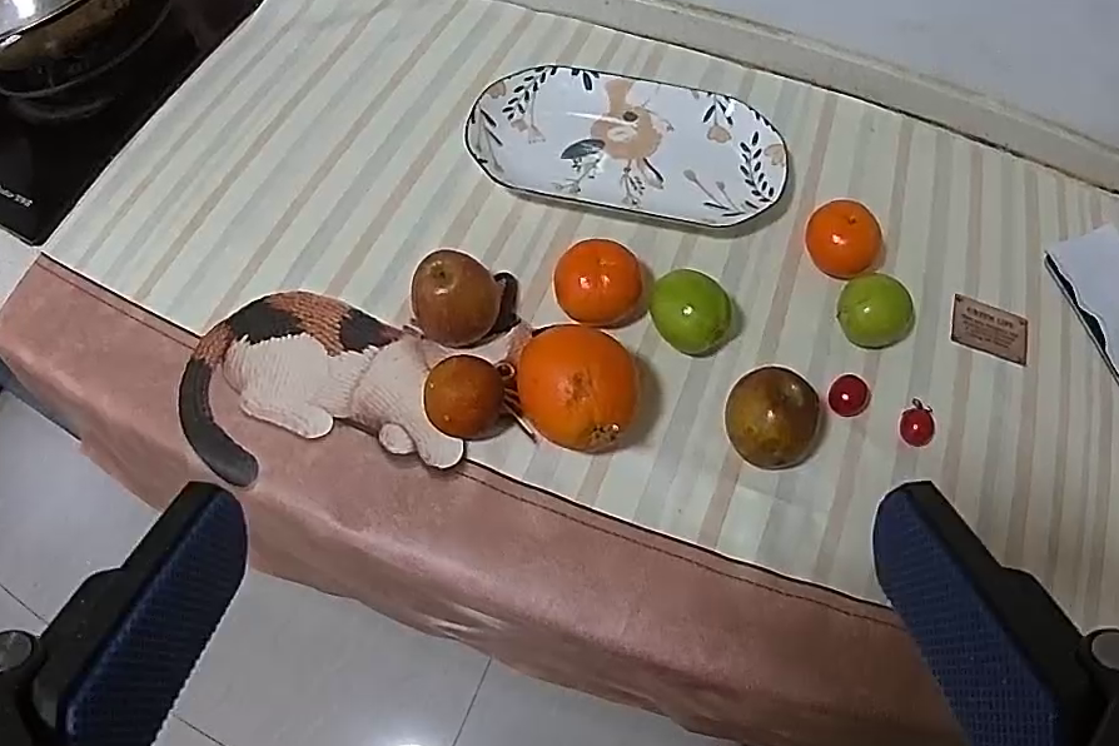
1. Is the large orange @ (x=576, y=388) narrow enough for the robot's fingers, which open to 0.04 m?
No
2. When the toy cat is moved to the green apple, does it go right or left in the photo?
Right
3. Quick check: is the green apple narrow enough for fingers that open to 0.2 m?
Yes
